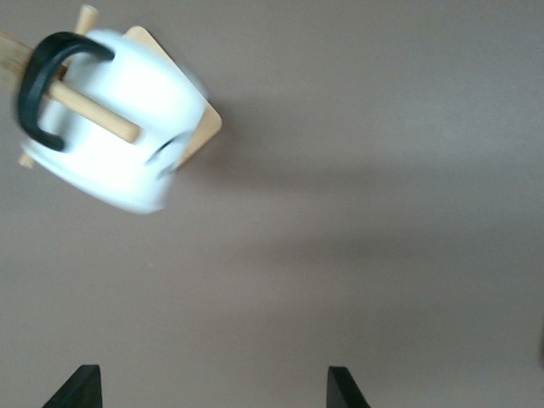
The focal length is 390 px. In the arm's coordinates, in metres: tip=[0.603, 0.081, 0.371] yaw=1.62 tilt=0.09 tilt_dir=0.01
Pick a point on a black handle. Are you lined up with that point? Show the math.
Black handle: pixel (60, 45)
Where the gripper would land: (232, 239)
Offset right in the image ≈ -0.075 m
Offset up in the image ≈ 0.154 m
Image right, in the arm's axes = (cos(yaw), sin(yaw)) = (cos(1.62), sin(1.62)) = (-0.049, 0.999)
Image up, in the arm's axes = (-sin(yaw), cos(yaw)) = (-0.999, -0.049)
Move = offset right * image right + offset up * image up = -0.075 * (-0.049, 0.999) + 0.154 * (-0.999, -0.049) = (-0.150, -0.082) m
Goal = tip + move = (0.603, 0.081) + (-0.150, -0.082) = (0.453, -0.001) m
Distance to move = sqrt((-0.150)^2 + (-0.082)^2) = 0.171 m
Lined up (within 0.02 m)? 0.171 >= 0.02, so no
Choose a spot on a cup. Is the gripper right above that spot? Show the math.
Cup: pixel (113, 69)
Where the gripper would land: (232, 239)
Offset right in the image ≈ -0.056 m
Offset up in the image ≈ 0.147 m
Image right, in the arm's axes = (cos(yaw), sin(yaw)) = (cos(1.62), sin(1.62)) = (-0.049, 0.999)
Image up, in the arm's axes = (-sin(yaw), cos(yaw)) = (-0.999, -0.049)
Move = offset right * image right + offset up * image up = -0.056 * (-0.049, 0.999) + 0.147 * (-0.999, -0.049) = (-0.144, -0.063) m
Goal = tip + move = (0.603, 0.081) + (-0.144, -0.063) = (0.459, 0.018) m
Distance to move = sqrt((-0.144)^2 + (-0.063)^2) = 0.157 m
Lined up (within 0.02 m)? 0.157 >= 0.02, so no
